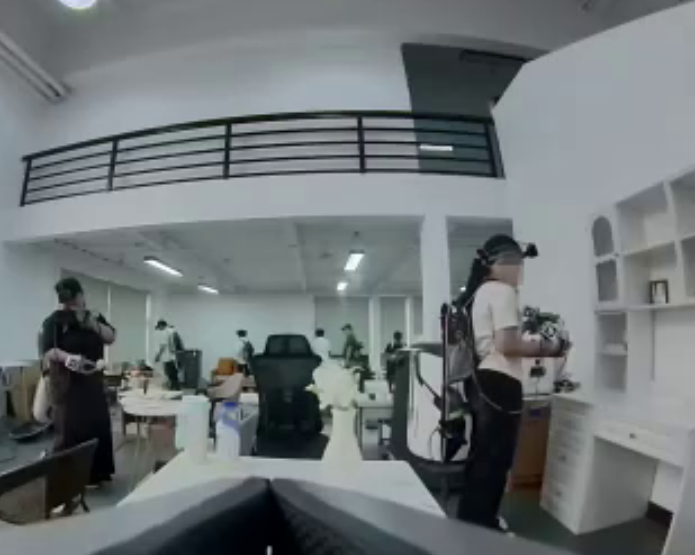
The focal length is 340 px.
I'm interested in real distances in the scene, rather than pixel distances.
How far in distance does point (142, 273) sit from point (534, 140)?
588.2 centimetres

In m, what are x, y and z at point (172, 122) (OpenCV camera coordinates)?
(-2.066, -1.974, 3.644)

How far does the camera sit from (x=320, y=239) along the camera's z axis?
4.518m

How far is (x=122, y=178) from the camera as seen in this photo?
346.6 cm

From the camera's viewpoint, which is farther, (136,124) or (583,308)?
(136,124)

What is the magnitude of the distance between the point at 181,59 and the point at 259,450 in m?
4.770

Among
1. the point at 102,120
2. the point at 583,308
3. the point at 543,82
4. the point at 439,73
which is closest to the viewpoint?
the point at 583,308

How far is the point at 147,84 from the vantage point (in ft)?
12.195

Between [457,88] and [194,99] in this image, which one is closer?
[194,99]

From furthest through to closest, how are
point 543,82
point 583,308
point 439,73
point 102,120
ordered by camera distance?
1. point 439,73
2. point 102,120
3. point 543,82
4. point 583,308

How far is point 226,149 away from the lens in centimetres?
364.1

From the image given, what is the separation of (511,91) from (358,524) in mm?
4344

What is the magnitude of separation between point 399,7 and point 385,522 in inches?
202.21

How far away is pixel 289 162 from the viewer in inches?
145.80

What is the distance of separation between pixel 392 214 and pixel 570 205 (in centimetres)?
165.1

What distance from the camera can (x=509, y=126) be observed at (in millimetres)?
3566

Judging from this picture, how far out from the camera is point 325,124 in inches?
150.46

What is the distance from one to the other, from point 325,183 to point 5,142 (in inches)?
169.29

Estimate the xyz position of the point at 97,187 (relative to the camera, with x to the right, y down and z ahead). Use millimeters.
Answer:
(-3007, -1199, 3425)

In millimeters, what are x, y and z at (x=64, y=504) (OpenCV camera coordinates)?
(-1108, 921, 879)

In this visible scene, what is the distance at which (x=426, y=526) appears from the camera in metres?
0.069

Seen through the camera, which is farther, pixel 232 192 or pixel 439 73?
pixel 439 73

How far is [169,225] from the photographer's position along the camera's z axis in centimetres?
338.1
